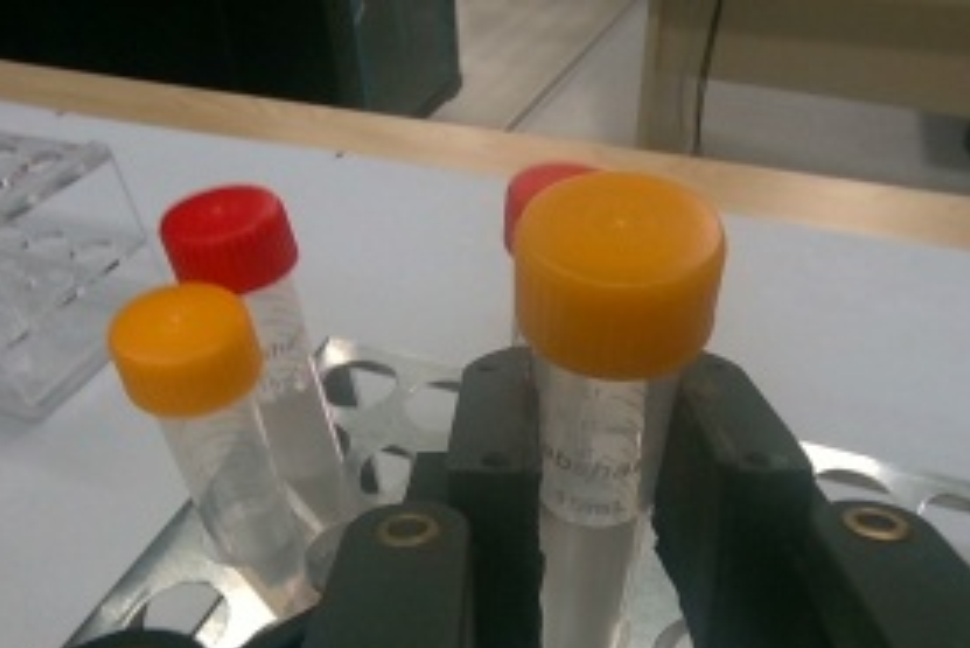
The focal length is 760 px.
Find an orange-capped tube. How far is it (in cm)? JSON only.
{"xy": [618, 250], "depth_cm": 7.0}
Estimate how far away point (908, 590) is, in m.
0.06
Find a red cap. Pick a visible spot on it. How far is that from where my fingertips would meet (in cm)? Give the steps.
Where the fingertips would meet: at (602, 464), depth ≈ 11.2 cm
Red cap: at (225, 229), depth ≈ 12.4 cm
Ahead = object depth - fingertip depth = 12.4 - 11.2 = 1.2 cm
Right of the fingertips ≈ -6.0 cm
Down from the fingertips ≈ -3.8 cm
Distance = sqrt(ahead^2 + right^2 + down^2) = sqrt(1.2^2 + (-6.0)^2 + (-3.8)^2) = 7.2 cm
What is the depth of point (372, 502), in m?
0.16
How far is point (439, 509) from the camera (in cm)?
7.6
